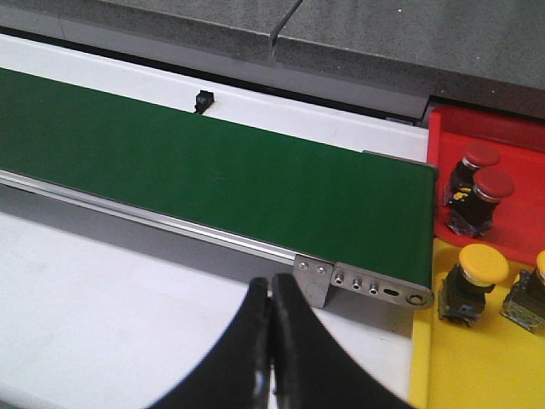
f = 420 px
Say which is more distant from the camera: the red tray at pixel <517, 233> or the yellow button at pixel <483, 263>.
the red tray
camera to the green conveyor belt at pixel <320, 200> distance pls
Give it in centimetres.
39.1 cm
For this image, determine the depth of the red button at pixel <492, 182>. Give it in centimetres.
40.7 cm
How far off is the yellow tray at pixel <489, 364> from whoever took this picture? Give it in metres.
0.358 m
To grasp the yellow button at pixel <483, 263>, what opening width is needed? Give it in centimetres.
3.6 cm
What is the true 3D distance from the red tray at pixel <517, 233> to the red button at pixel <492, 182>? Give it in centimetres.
9.7 cm
